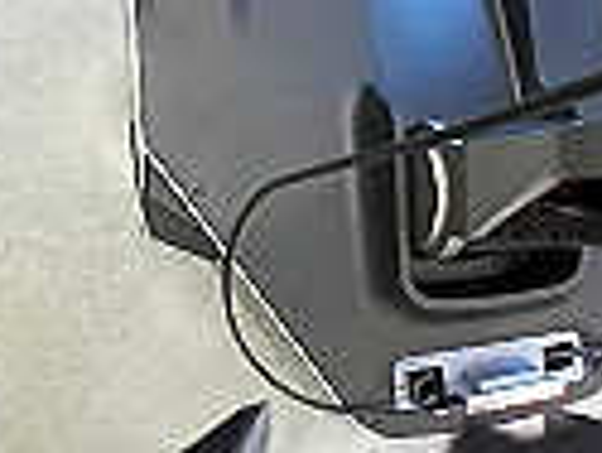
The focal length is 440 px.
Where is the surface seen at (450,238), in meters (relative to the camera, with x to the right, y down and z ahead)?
(0.129, 0.010, 0.368)

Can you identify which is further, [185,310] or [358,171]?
[185,310]

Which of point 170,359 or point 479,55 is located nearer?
point 479,55

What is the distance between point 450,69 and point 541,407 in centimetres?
37.7

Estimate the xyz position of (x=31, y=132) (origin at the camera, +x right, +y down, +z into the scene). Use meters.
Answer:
(-0.387, -0.136, 0.660)

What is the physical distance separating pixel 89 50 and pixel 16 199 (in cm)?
24.1

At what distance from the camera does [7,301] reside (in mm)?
671

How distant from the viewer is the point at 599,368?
1.539 ft

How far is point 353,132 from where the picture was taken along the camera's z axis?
1.390ft

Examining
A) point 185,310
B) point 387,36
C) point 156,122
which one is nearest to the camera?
point 156,122

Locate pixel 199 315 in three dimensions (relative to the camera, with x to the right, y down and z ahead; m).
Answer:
(-0.154, 0.137, 0.685)

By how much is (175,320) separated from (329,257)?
1.218 ft

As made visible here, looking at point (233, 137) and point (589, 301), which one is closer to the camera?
point (233, 137)

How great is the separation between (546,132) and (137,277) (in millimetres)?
600

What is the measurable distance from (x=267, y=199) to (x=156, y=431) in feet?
1.60

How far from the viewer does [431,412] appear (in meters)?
0.42

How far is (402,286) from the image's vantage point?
1.323 feet

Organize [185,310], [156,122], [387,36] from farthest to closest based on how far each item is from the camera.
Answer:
[185,310] → [387,36] → [156,122]

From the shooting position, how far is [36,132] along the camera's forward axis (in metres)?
0.66

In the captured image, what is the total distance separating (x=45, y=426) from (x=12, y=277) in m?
0.23

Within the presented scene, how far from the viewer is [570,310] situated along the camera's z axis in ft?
1.54

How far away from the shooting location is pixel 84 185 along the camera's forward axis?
66.8 centimetres

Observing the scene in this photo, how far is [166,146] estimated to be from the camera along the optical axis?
0.40 meters
